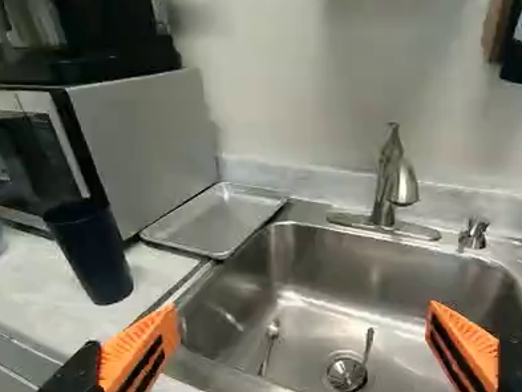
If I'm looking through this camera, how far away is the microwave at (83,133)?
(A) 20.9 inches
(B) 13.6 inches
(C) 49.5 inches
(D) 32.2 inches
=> A
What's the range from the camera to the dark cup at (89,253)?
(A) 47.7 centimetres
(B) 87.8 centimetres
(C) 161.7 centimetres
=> A
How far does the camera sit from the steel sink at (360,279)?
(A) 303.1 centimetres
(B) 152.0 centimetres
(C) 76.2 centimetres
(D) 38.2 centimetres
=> C
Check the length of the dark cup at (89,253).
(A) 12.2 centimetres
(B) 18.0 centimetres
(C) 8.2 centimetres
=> B
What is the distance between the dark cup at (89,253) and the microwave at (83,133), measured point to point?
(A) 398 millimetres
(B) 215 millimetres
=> B
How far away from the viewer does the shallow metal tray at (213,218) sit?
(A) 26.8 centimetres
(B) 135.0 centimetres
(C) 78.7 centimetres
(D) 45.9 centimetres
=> C
